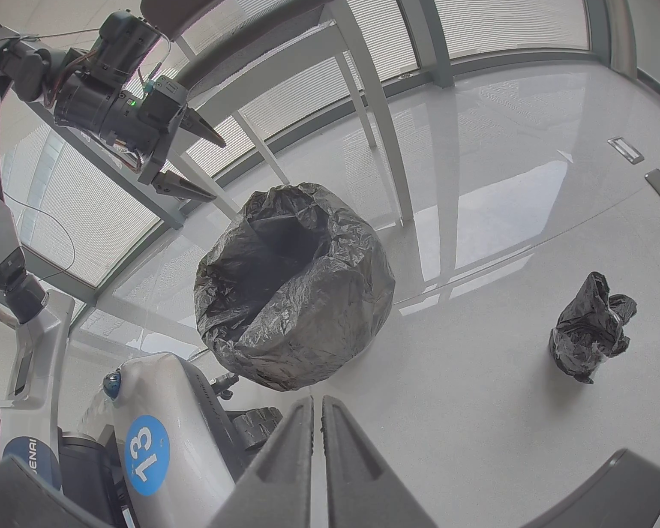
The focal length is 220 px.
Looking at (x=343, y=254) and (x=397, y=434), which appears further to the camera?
(x=397, y=434)

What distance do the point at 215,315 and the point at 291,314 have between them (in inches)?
4.47

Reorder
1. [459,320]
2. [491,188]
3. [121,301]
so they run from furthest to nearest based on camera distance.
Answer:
[121,301], [491,188], [459,320]

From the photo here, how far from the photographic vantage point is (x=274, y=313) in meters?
0.201

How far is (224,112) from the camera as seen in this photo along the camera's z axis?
10.70 inches

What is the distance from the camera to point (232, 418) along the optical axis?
265mm

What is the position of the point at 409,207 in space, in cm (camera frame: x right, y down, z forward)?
(17.0, -12.1, 45.9)

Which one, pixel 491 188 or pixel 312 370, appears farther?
pixel 491 188

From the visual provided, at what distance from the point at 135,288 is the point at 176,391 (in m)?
1.185

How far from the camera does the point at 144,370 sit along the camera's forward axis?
0.758 feet

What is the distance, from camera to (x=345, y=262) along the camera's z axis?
0.618 ft

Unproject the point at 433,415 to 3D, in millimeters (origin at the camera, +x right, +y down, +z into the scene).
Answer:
(162, 225, 275)

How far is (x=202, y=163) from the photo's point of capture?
98.0 centimetres

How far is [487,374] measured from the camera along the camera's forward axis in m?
0.275

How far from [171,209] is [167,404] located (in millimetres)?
1138

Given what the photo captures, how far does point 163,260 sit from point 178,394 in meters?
0.998

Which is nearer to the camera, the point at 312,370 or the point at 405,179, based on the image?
the point at 312,370

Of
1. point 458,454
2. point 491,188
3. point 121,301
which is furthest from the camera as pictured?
point 121,301

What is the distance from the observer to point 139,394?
0.650ft

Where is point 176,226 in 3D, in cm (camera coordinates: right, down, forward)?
(-82.7, -21.9, 103.9)

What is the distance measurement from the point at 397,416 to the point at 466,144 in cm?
69.7

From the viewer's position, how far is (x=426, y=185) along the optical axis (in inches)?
20.56

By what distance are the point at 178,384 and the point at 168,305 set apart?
67.1 cm
